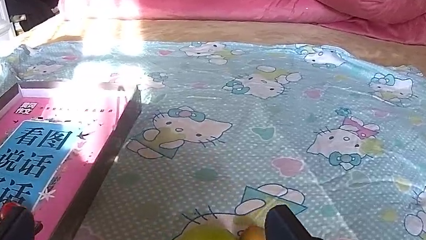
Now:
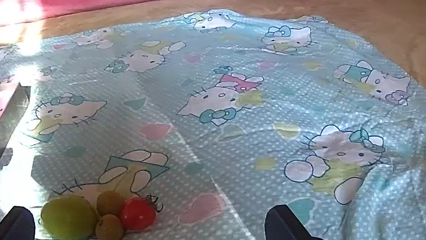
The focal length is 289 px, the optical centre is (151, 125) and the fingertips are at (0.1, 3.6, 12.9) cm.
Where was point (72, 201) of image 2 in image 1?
[214, 232]
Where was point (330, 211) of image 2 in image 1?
out of view
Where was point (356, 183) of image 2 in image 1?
out of view
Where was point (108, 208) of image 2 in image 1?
out of view
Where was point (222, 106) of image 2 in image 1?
[348, 150]
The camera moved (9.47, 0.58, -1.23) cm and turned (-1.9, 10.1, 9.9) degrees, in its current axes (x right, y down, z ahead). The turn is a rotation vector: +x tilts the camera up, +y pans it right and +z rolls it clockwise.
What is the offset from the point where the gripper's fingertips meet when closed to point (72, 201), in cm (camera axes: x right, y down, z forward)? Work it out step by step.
In image 1: (214, 232)
Lens distortion: too large to triangulate
Depth by eye ≈ 22.6 cm
Right of the camera ≈ -6.6 cm
Down from the camera ≈ 6.2 cm
Offset = (right, down, depth) − fingertips = (-6.6, 6.2, 22.6) − (0.1, 3.6, 12.9) = (-6.7, 2.6, 9.7) cm
Would the fingertips close on that exact spot? no
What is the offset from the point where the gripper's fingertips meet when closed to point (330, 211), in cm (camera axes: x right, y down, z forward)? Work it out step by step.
In image 1: out of view, so can't triangulate
Depth by eye ≈ 19.4 cm
Right of the camera ≈ 14.4 cm
Down from the camera ≈ 6.9 cm
Offset = (right, down, depth) − fingertips = (14.4, 6.9, 19.4) − (0.1, 3.6, 12.9) = (14.3, 3.3, 6.5) cm
Would the fingertips close on that exact spot? no
